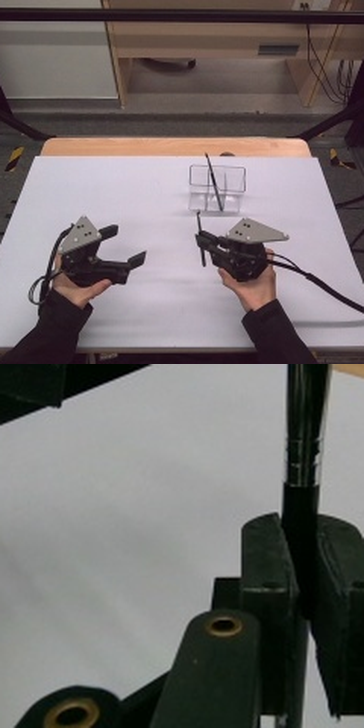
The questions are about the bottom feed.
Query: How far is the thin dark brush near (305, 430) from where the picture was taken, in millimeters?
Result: 75mm
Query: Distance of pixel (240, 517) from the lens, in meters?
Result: 0.318m
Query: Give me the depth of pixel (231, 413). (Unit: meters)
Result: 0.434m
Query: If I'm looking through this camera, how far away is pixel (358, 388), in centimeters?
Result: 43.0cm
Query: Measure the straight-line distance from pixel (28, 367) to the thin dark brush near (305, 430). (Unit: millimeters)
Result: 178mm
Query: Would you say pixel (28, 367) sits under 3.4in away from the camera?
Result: No
